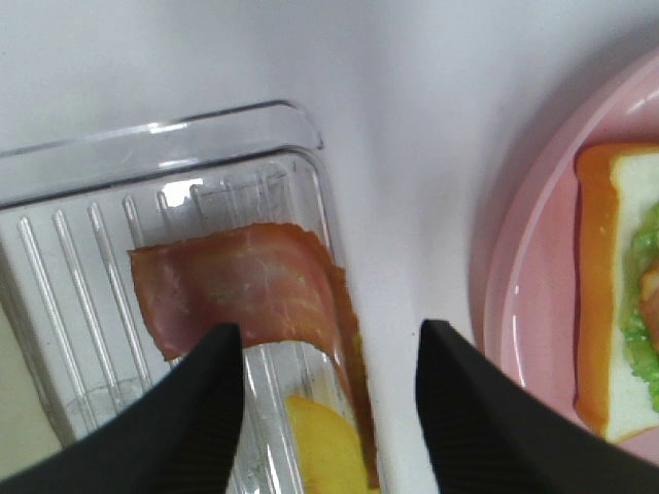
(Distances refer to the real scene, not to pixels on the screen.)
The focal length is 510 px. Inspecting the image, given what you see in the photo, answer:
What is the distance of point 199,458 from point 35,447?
0.108 m

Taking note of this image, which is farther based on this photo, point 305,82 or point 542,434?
point 305,82

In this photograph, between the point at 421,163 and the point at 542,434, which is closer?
the point at 542,434

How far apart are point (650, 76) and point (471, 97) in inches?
2.27

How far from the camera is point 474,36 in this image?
176 millimetres

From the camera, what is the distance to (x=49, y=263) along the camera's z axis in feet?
0.553

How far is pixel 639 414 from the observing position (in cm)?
18.9

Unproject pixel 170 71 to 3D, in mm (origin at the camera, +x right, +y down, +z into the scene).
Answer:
(-50, -49, 162)

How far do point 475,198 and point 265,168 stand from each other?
3.06 inches

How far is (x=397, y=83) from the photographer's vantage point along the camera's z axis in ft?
0.574

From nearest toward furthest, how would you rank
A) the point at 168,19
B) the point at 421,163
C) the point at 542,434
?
the point at 542,434 < the point at 168,19 < the point at 421,163

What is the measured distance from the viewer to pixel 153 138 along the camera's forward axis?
0.165 meters

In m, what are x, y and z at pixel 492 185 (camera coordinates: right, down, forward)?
(0.061, -0.014, 0.188)

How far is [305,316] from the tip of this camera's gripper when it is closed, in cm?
4.9

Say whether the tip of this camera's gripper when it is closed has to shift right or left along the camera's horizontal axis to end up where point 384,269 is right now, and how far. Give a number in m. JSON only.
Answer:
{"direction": "right", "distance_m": 0.021}

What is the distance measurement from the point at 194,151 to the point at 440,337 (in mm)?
103

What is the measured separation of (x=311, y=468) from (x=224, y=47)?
154mm

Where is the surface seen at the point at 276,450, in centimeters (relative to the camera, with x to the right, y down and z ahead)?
(-1.9, 8.6, 19.4)

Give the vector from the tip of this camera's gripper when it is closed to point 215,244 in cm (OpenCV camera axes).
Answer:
(-3.6, -2.5, 4.5)

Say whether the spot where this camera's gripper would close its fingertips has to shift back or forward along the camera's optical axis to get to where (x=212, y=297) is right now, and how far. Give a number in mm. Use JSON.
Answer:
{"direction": "forward", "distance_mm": 46}

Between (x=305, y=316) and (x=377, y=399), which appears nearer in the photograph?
(x=305, y=316)

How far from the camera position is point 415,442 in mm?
205

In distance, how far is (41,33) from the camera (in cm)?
15.5

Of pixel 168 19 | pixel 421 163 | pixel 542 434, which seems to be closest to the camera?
pixel 542 434

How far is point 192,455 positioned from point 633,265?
0.156 m

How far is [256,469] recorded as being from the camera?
195 mm

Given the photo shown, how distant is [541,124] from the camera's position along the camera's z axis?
0.609ft
